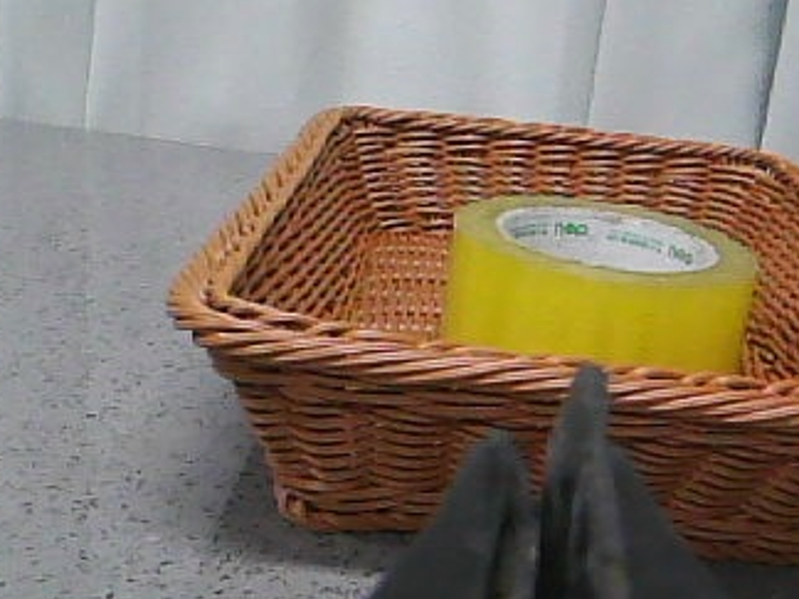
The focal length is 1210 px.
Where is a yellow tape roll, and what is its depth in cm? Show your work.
Location: (612, 284)
Endpoints: (449, 265), (750, 299)
Size in the image = sqrt((750 - 449)^2 + (299 - 265)^2) = 303 px
True size ≈ 10.5 cm
Depth = focal length * true size / size in the image = 1210 * 10.5 / 303 = 41.9 cm
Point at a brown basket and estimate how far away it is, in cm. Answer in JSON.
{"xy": [748, 464], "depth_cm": 31.6}
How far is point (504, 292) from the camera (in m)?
0.399
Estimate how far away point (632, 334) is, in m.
0.391
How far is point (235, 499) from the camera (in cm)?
35.1
